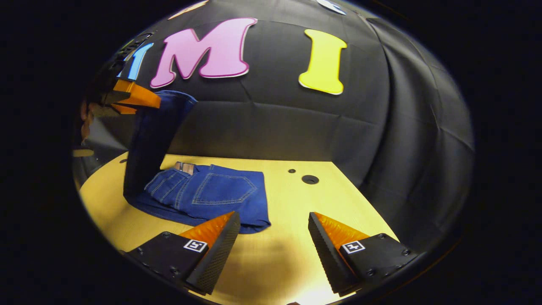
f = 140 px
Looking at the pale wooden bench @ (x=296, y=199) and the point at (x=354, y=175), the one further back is the point at (x=354, y=175).
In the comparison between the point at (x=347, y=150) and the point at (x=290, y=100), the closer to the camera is the point at (x=290, y=100).
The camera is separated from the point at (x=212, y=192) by 25.7 cm.
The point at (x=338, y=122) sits 40.5 cm from the camera.
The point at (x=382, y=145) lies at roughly 45.2 cm from the camera.
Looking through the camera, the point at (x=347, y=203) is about 27.2 cm away.
